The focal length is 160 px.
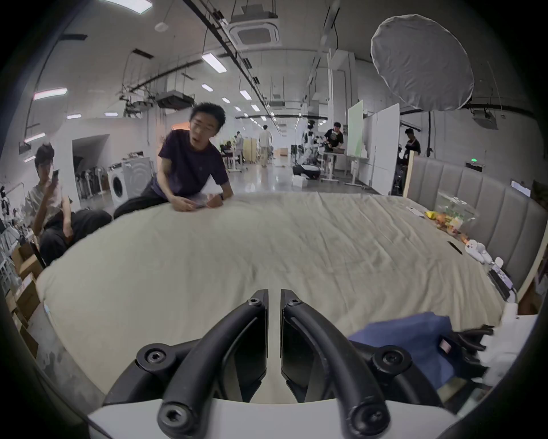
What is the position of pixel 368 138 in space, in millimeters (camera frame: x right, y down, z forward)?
(2247, -1933, 3133)

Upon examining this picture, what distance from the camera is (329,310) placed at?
10.52 inches

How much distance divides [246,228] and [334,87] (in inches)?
254.02

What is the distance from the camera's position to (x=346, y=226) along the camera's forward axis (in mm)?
588

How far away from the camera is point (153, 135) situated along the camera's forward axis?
16.675 ft

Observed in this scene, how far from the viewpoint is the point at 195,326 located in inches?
8.83

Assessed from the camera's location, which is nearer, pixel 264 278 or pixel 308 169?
pixel 264 278

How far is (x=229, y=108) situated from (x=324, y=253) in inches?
306.54

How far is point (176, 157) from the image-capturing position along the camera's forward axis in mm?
738

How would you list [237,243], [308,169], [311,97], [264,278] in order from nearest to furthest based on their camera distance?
1. [264,278]
2. [237,243]
3. [308,169]
4. [311,97]

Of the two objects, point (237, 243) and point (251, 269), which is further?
point (237, 243)

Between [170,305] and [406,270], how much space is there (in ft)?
1.921

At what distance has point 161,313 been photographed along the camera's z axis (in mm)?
233

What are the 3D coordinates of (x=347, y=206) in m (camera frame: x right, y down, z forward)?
(0.387, -0.072, 0.799)

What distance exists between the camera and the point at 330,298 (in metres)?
0.294

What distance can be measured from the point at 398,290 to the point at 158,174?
112.6 centimetres

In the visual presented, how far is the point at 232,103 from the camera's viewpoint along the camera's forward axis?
19.185 feet

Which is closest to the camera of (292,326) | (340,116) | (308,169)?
(292,326)

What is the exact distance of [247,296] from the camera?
301mm

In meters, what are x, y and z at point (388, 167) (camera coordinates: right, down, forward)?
(2.072, -0.955, 2.391)

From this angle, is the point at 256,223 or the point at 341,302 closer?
the point at 341,302

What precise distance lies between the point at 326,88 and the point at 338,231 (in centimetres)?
738.0

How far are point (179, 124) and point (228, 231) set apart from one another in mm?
7670
